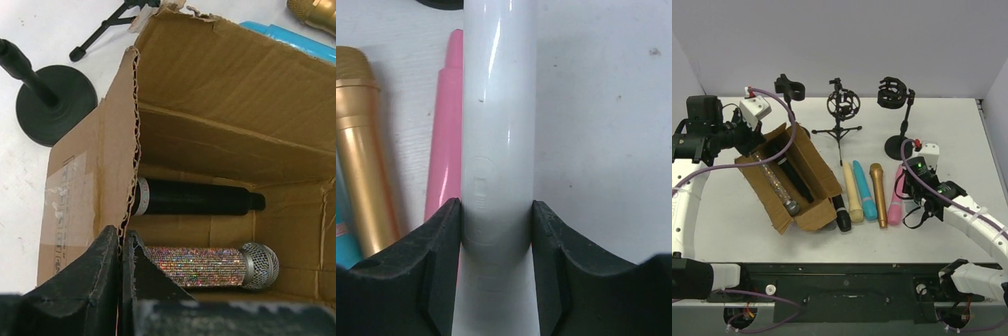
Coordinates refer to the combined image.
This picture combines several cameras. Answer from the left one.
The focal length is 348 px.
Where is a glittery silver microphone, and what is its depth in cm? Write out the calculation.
Location: (197, 266)
Edge pixels: (212, 248), (212, 287)
Size in pixels = 287 - 248 = 39 px
Real size ≈ 3.6 cm
Depth = focal length * real size / size in pixels = 348 * 3.6 / 39 = 32.1 cm
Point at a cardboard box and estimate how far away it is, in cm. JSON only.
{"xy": [277, 104], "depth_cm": 22.1}
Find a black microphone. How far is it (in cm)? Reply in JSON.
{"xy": [193, 197], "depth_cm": 32.1}
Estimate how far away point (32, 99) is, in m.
0.455
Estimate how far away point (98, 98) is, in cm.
46.0
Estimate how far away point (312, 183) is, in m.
0.331
